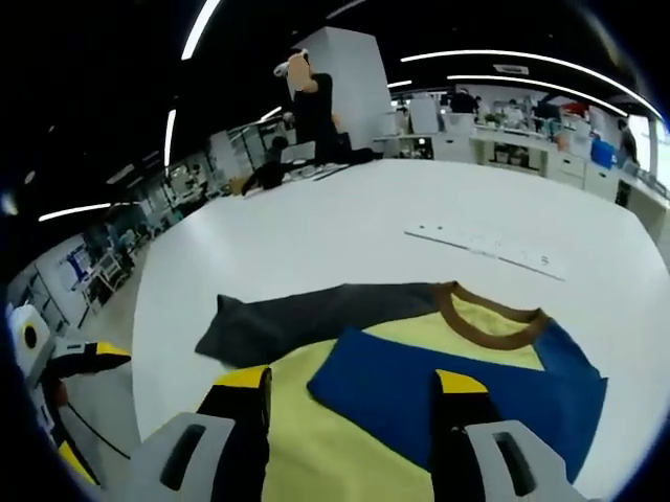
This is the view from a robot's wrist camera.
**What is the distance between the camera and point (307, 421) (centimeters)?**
Approx. 16.7 cm

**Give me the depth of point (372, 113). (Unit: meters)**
Approx. 2.427 m

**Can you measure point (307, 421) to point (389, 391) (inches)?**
Approx. 3.2 in

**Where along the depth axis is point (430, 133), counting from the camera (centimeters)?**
Approx. 185.3 cm

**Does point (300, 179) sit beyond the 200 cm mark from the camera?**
No

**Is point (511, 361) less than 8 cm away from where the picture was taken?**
No

